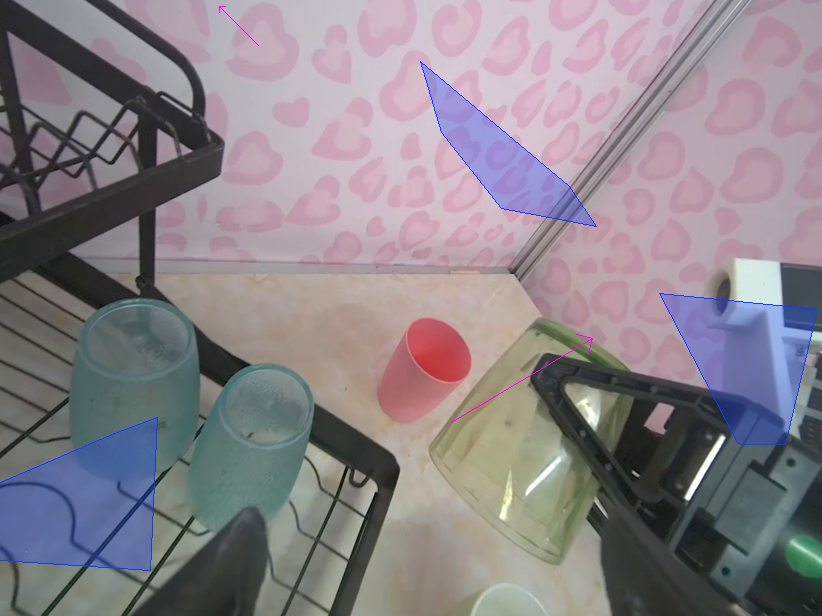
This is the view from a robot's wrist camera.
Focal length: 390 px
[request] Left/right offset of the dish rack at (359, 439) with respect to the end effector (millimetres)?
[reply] left by 60
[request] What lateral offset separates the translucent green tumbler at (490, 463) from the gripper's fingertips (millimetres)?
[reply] right by 30
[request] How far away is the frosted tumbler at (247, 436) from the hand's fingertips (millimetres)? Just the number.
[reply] 179
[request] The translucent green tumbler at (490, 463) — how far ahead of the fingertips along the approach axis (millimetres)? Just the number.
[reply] 71
